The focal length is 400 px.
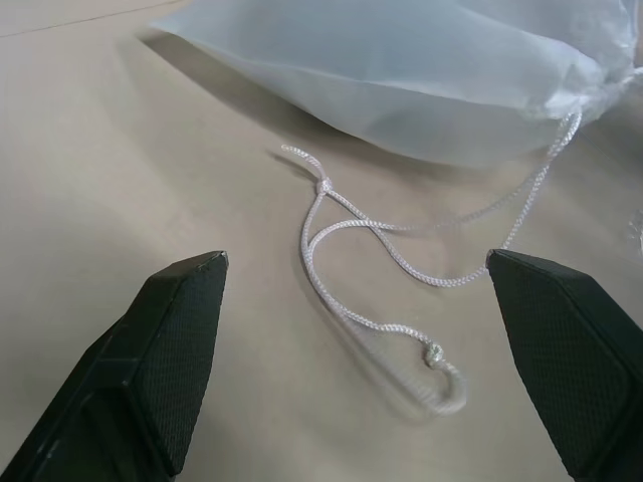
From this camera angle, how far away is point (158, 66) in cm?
21.5

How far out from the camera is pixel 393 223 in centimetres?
19.2

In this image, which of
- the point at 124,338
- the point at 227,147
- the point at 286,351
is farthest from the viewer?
the point at 227,147

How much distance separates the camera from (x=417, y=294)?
0.557 feet

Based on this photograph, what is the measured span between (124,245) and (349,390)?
0.098 metres

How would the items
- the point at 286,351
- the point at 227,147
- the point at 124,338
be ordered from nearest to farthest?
the point at 124,338 < the point at 286,351 < the point at 227,147

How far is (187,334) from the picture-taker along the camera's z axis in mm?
74

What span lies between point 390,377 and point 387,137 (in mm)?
123

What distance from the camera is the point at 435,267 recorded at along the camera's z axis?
0.596ft

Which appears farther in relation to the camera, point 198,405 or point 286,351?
point 286,351

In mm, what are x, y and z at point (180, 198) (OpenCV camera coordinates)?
(-60, -19, 168)

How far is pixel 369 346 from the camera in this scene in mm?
150

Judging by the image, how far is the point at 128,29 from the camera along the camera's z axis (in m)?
0.226

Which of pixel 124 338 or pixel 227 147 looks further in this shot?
pixel 227 147

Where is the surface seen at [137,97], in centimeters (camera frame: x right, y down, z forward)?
(-9.3, -7.3, 19.8)

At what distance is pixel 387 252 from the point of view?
18.1cm

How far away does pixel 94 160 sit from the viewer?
6.63 inches

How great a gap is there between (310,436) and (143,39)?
227mm

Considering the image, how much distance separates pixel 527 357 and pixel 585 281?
19 mm

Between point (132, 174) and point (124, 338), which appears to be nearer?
point (124, 338)

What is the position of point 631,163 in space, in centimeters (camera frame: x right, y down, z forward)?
(21.8, -5.6, 27.4)

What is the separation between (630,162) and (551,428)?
28.0 cm

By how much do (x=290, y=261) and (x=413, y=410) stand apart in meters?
0.073
